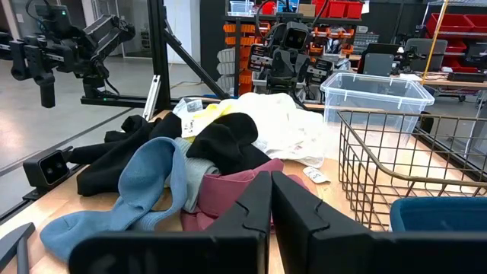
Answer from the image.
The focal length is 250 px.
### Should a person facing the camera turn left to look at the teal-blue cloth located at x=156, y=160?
no

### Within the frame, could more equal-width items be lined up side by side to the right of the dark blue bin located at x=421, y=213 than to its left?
no

